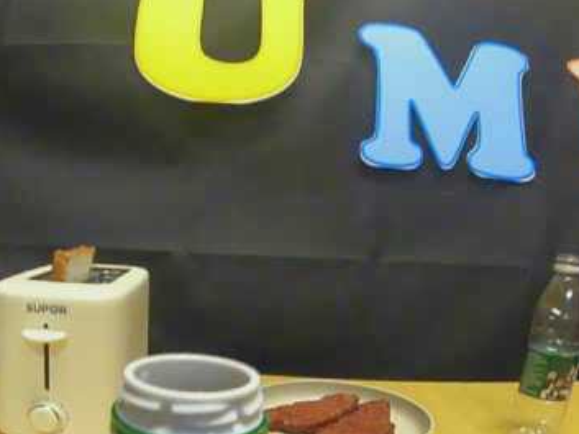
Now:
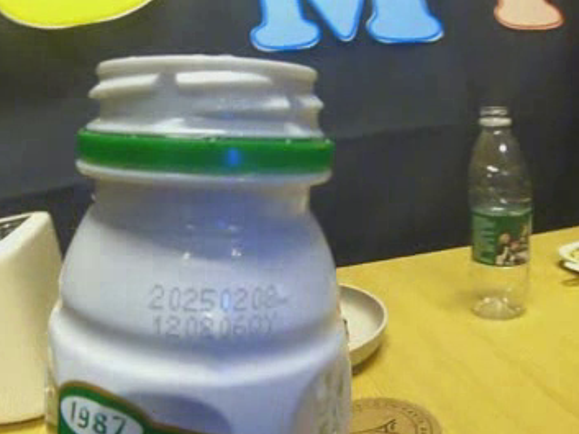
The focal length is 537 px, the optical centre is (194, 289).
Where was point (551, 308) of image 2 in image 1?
out of view
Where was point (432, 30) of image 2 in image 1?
[526, 170]
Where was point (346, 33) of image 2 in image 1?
[447, 161]
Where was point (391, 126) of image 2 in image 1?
[469, 253]
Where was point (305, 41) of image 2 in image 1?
[408, 162]
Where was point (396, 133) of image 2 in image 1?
[472, 260]
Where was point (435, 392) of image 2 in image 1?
out of view
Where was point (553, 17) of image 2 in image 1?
out of view
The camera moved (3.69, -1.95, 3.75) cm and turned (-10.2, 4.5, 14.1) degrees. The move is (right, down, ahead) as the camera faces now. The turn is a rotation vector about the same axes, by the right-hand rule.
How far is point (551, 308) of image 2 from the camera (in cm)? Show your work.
Match in image 1: out of view, so can't triangulate
Depth ~ 46.5 cm
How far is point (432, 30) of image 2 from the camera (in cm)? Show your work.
Match in image 1: (526, 170)
Lens distortion: too large to triangulate
Depth ~ 75.3 cm
